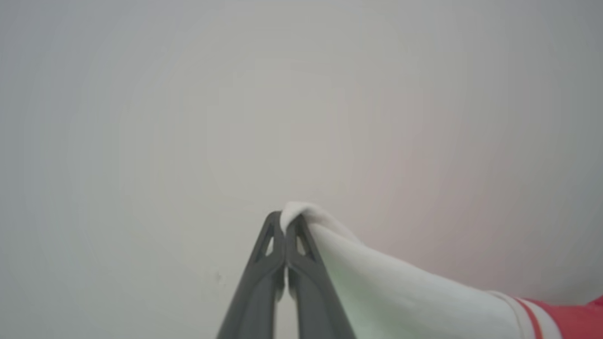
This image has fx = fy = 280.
Question: What's the camera depth reading for the plain pale wall located at column 157, row 92? Use centimetres.
Answer: 28.7

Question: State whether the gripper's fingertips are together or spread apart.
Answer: The fingertips are together.

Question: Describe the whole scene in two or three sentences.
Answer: A dark grey gripper pinches the end of a piece of white fabric, which stretches away to the lower right and turns red at the edge of the view. Behind it is a plain, pale surface that looks like a wall.

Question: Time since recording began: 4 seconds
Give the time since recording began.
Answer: 4 seconds

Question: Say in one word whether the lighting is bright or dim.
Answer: Bright

